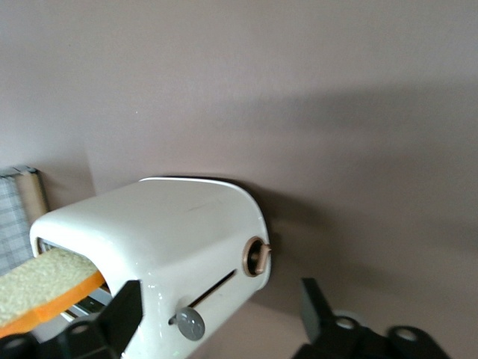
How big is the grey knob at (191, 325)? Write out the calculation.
Real size ≈ 2.4 cm
Opposite edges: (180, 309), (200, 338)
Size in pixels = √((200 - 180)² + (338 - 309)²) = 35 px
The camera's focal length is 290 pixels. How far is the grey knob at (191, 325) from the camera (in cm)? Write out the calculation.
Distance = focal length × real size / size in pixels = 290 × 2.4 / 35 = 19.9 cm
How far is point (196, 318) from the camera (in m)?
0.20
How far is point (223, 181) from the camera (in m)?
0.34
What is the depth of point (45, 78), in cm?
53.7
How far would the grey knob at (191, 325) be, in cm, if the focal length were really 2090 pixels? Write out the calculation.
Distance = focal length × real size / size in pixels = 2090 × 2.4 / 35 = 143.3 cm
